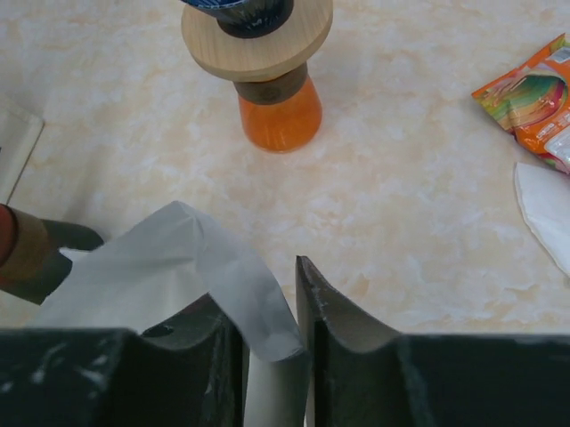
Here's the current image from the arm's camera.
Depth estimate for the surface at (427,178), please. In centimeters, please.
34.8
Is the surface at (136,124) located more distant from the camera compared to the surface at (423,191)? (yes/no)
yes
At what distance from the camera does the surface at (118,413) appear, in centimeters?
3.0
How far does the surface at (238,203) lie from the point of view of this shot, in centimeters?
37.1
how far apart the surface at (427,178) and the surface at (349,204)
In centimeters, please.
8.1
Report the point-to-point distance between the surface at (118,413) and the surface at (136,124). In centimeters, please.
45.2
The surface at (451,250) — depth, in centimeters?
32.1
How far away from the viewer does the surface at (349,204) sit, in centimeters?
35.1
